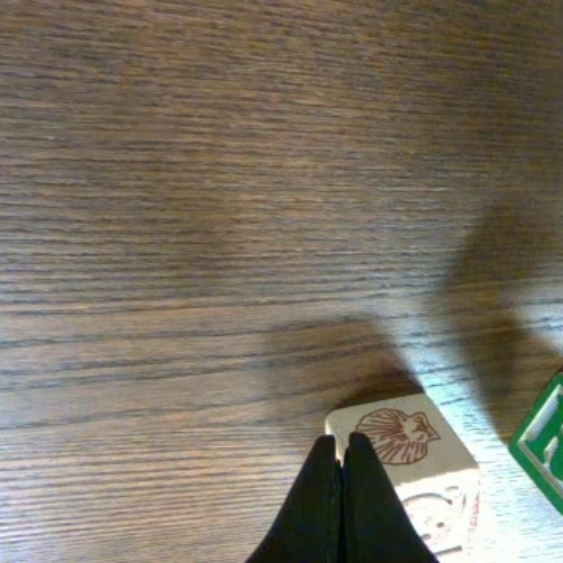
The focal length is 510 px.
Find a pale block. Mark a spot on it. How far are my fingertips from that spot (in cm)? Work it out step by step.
Where the fingertips would meet: at (341, 462), depth ≈ 9.5 cm
Pale block: at (430, 466), depth ≈ 11.6 cm
Forward = object depth - fingertip depth = 11.6 - 9.5 = 2.1 cm
Right of the fingertips ≈ 2.0 cm
Down from the fingertips ≈ 0.8 cm
Straight-line distance = √(forward² + right² + down²) = √(2.1² + 2.0² + 0.8²) = 3.0 cm
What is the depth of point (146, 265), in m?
0.110
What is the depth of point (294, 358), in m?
0.127
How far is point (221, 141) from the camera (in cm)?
10.4
